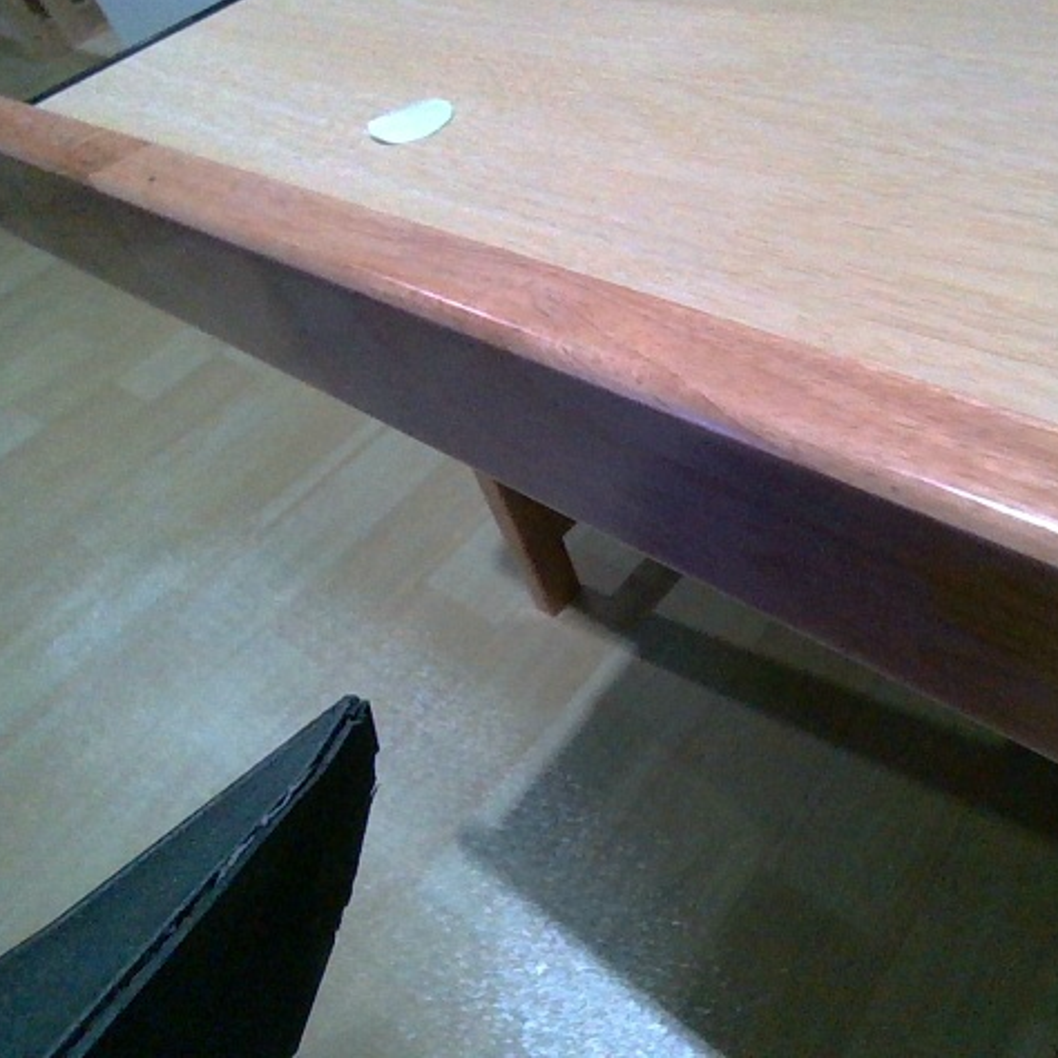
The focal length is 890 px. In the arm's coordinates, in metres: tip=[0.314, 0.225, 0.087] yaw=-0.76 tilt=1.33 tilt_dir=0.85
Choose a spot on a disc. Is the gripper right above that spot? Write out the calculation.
Disc: at (407, 121)
Where the gripper would land: (734, 783)
Offset right in the image: about -0.082 m
Offset up in the image: about 0.207 m
Image right, in the arm's axes = (cos(yaw), sin(yaw)) = (cos(-0.76), sin(-0.76)) = (0.725, -0.689)
Image up, in the arm's axes = (-sin(yaw), cos(yaw)) = (0.689, 0.725)
Move = offset right * image right + offset up * image up = -0.082 * (0.725, -0.689) + 0.207 * (0.689, 0.725) = (0.083, 0.207) m
New position = tip + move = (0.314, 0.225) + (0.083, 0.207) = (0.397, 0.432) m
Length of the move = sqrt(0.083^2 + 0.207^2) = 0.223 m
Lined up (within 0.02 m)? 0.223 >= 0.02, so no
